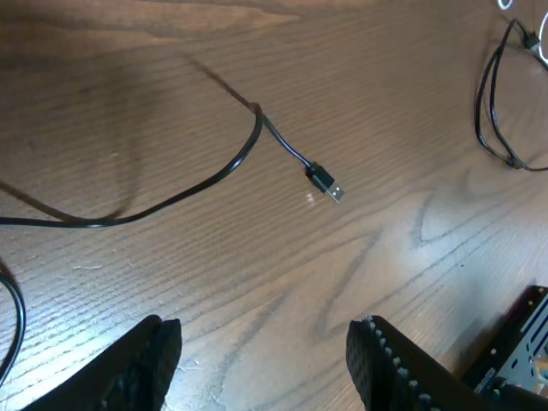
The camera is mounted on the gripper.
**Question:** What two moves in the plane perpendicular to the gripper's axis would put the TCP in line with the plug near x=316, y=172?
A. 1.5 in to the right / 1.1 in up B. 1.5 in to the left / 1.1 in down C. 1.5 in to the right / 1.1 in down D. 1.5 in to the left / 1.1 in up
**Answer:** C

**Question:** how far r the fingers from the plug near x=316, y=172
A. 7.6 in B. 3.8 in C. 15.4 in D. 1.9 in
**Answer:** A

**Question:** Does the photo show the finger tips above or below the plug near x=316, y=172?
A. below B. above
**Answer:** A

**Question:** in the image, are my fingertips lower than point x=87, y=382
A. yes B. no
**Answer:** B

